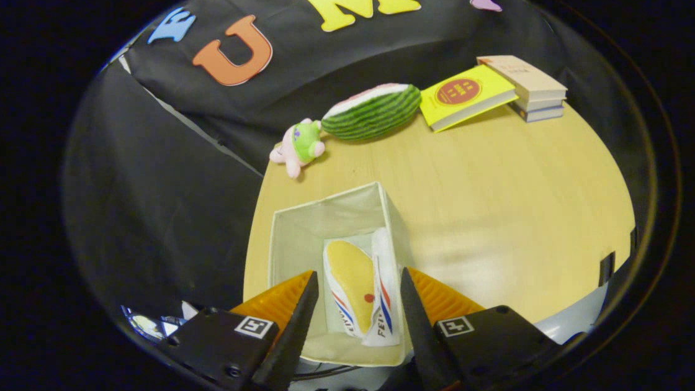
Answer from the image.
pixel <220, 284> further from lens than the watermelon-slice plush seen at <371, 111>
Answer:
Yes
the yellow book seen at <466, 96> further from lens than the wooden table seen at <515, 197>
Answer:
Yes
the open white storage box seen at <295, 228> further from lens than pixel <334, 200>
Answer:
Yes
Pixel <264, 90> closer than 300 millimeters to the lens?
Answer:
No
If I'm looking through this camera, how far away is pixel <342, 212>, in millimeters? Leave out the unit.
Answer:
329
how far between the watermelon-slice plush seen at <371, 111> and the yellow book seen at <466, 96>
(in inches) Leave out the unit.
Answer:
10
